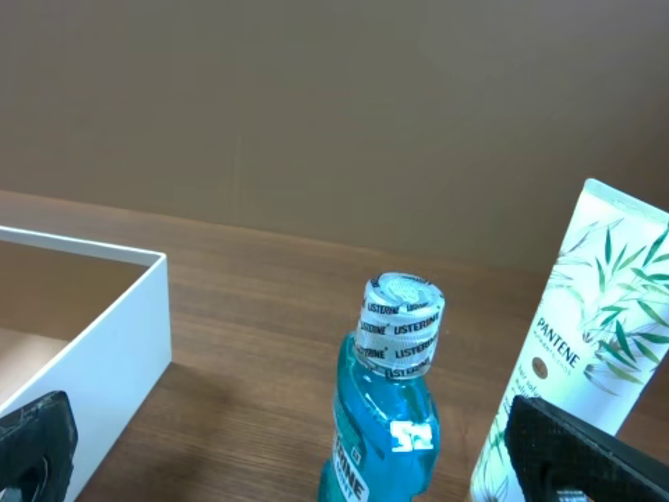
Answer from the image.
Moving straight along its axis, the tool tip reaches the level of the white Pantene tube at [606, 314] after 9 cm.
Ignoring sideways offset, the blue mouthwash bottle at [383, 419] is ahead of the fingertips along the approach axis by 6 cm.
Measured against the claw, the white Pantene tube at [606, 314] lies right.
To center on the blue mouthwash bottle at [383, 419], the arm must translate right.
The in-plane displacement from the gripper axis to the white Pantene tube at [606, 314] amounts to 13 cm right and 3 cm down.
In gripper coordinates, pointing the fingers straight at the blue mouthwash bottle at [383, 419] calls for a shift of 3 cm right and 6 cm down.
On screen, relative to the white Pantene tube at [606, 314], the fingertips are lower.
